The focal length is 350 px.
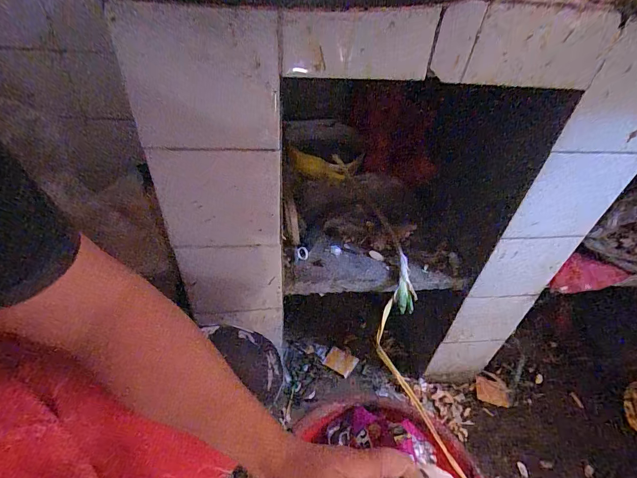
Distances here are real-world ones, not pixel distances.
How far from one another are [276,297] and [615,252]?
0.662 meters

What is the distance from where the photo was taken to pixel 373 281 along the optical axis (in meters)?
0.617

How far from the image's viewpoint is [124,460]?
0.326 metres

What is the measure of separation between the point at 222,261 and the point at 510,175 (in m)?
0.469

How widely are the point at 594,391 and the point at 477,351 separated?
1.353ft

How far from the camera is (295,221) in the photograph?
0.609 meters

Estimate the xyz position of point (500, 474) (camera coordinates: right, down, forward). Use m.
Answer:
(0.393, 0.510, 0.757)

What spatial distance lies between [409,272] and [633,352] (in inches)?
29.25

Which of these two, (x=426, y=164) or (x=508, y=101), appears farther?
(x=426, y=164)

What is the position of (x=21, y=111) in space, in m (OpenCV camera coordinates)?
(-0.303, -0.130, 0.357)

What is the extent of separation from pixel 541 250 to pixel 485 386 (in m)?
0.478

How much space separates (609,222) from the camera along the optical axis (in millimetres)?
704

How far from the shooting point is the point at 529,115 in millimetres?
458

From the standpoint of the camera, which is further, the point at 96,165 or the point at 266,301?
the point at 266,301

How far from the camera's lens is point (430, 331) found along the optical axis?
29.09 inches

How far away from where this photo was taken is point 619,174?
1.601 feet

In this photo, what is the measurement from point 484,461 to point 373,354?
0.328 m

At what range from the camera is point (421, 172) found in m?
0.606

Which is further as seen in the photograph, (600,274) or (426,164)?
(600,274)

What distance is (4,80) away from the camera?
33.5 centimetres

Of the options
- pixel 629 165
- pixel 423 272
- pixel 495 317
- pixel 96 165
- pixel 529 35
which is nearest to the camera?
pixel 529 35

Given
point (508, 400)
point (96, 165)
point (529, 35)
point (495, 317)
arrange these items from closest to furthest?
1. point (529, 35)
2. point (96, 165)
3. point (495, 317)
4. point (508, 400)

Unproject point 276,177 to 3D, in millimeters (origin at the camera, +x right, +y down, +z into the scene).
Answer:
(-52, -75, 432)
